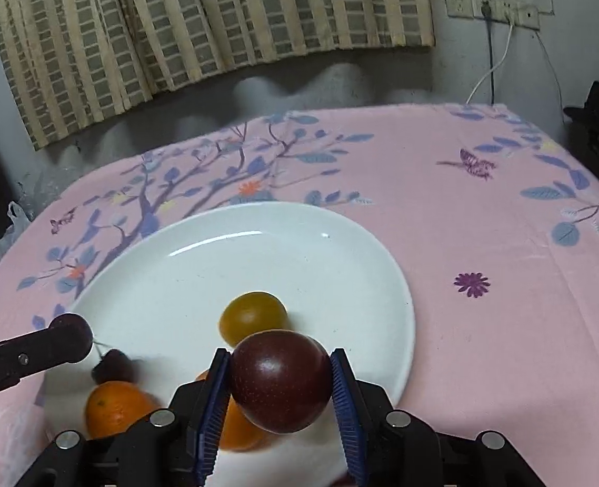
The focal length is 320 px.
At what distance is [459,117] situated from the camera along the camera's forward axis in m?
0.445

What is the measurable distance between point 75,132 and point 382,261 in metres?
1.294

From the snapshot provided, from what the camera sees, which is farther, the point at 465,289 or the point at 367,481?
the point at 465,289

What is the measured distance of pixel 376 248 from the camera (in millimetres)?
212

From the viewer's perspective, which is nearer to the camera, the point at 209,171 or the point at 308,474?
the point at 308,474

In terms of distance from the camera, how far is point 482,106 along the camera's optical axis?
0.467 metres

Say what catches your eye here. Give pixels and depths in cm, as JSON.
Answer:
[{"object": "dark purple plum", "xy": [281, 379], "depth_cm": 9.6}, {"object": "plate", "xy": [332, 265], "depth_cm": 23.7}, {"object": "pink tablecloth", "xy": [517, 286], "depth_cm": 19.1}]

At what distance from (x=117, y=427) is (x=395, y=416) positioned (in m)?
0.143

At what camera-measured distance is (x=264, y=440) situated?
0.479 feet

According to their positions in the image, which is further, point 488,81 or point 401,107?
point 488,81

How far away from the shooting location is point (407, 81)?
0.860 metres

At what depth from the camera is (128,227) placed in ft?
1.197

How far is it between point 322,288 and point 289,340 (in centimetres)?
12.3

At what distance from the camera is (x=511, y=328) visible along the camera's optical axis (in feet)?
0.551

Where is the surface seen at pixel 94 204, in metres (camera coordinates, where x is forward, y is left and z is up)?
(0.446, 0.328, 0.071)

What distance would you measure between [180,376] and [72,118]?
3.694ft

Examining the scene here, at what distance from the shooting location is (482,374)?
0.152 meters

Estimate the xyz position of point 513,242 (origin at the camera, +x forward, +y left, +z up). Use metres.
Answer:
(0.223, -0.175, 0.005)
